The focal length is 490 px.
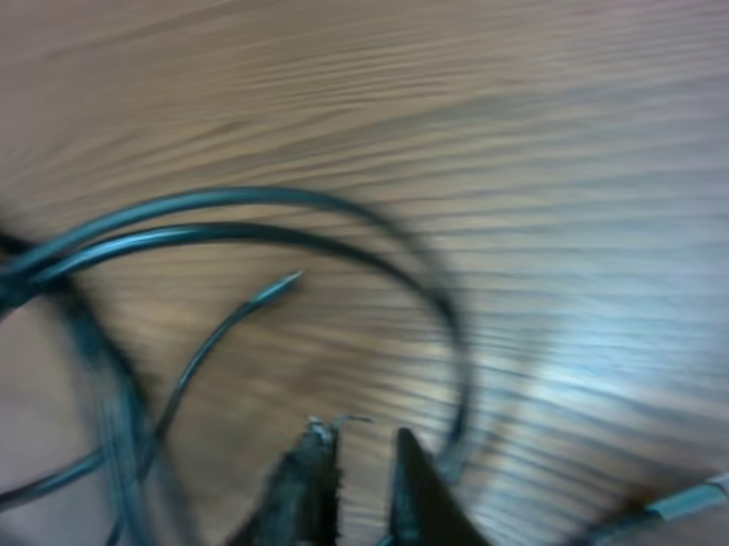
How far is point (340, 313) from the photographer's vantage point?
0.791ft

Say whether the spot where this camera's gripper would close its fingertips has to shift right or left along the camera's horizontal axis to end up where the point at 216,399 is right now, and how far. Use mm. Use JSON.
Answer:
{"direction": "left", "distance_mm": 80}

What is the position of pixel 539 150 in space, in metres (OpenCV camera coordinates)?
(0.076, -0.053, 0.212)

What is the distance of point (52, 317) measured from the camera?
13.72 inches

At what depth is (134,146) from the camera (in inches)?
13.77

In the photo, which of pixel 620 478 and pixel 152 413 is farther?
pixel 152 413

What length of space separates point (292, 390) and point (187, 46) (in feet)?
0.85

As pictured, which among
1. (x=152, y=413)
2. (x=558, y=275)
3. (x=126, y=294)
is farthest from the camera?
(x=126, y=294)

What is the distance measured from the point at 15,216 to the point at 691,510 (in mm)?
480

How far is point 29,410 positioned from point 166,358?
0.13 metres

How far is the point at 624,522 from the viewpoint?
0.17 meters

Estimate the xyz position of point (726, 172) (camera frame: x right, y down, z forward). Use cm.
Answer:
(13.4, -3.7, 17.8)

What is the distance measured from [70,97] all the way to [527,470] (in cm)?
43.6

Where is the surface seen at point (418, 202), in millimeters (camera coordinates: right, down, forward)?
(26, -34, 235)

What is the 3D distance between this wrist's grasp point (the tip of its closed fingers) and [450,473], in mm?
121

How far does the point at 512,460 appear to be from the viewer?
7.52 inches

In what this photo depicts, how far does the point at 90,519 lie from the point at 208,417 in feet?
0.34

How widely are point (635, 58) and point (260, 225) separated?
0.649 feet

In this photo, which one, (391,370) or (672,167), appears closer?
(672,167)

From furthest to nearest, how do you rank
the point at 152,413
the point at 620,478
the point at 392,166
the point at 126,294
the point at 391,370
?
the point at 126,294 > the point at 152,413 > the point at 392,166 > the point at 391,370 > the point at 620,478

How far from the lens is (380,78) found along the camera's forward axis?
0.26 meters

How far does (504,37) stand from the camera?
23.2 centimetres

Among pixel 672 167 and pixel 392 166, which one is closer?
pixel 672 167

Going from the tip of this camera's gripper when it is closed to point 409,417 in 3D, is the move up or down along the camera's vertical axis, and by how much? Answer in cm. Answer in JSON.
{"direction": "down", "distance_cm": 2.9}

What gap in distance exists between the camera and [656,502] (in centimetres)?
16.7

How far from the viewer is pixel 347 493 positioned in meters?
0.22

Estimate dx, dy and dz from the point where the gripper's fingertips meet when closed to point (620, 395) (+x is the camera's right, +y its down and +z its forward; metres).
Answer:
(0.093, 0.011, 0.084)
